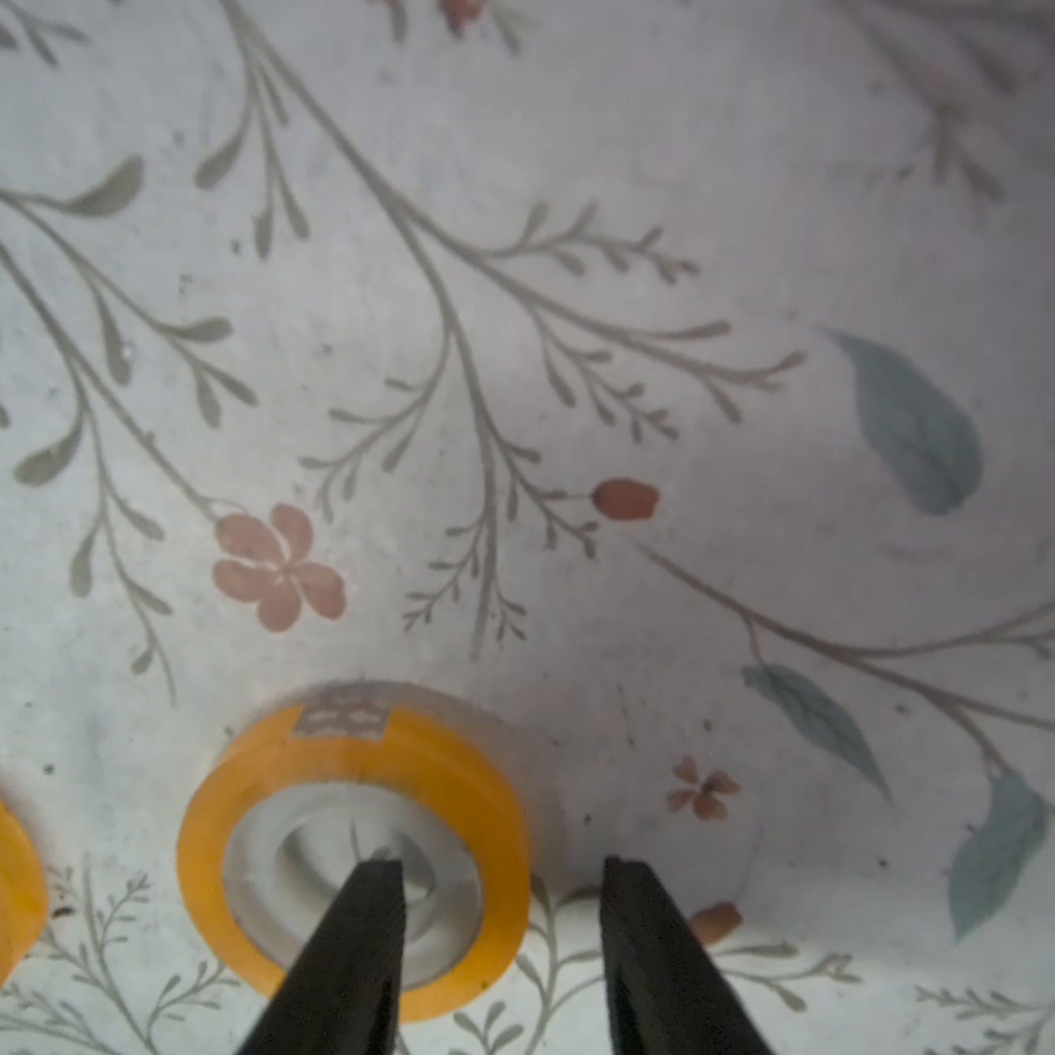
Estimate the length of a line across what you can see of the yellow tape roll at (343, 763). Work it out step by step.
Physical size ≈ 5.4 cm
Edges: (184, 820), (529, 886)
Apparent size = √((529 − 184)² + (886 − 820)²) = 351 px
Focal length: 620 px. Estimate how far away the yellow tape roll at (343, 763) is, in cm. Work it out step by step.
Distance from the camera = focal length × physical size / apparent size = 620 × 5.4 / 351 = 9.5 cm
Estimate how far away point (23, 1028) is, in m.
0.124
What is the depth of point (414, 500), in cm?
8.4
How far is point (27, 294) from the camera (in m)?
0.078
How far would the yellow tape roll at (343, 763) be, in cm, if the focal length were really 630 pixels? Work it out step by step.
Distance from the camera = focal length × physical size / apparent size = 630 × 5.4 / 351 = 9.7 cm
